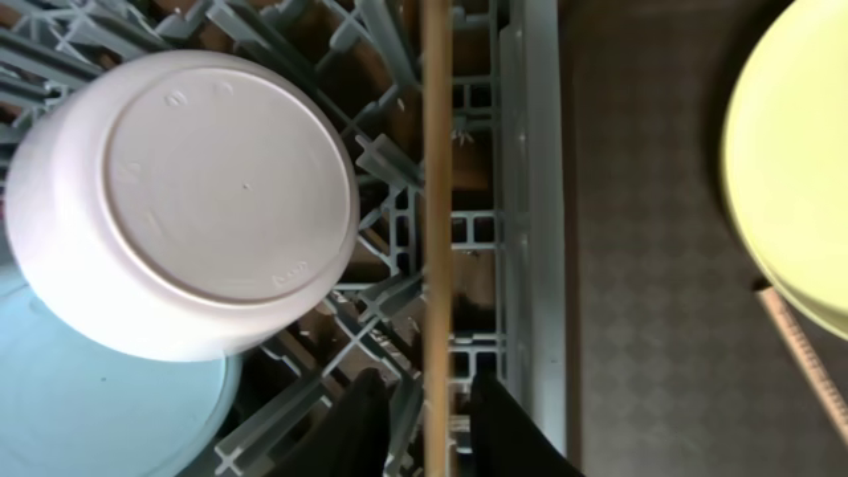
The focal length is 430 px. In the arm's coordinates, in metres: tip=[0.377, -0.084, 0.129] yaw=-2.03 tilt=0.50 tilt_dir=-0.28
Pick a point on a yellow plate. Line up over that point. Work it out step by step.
Yellow plate: at (787, 117)
Where the gripper would land: (449, 311)
Gap right in the image ≈ 0.158 m
Gap up in the image ≈ 0.095 m
Image right, in the arm's axes = (cos(yaw), sin(yaw)) = (cos(-2.03), sin(-2.03)) = (-0.443, -0.896)
Image up, in the arm's axes = (-sin(yaw), cos(yaw)) = (0.896, -0.443)
Move = gap right × image right + gap up × image up = 0.158 × (-0.443, -0.896) + 0.095 × (0.896, -0.443) = (0.015, -0.184) m
Target = tip + move = (0.377, -0.084) + (0.015, -0.184) = (0.392, -0.268) m
Length of the move = √(0.015² + (-0.184)²) = 0.185 m
Lined up before moving (within 0.02 m)? 0.185 ≥ 0.02, so no
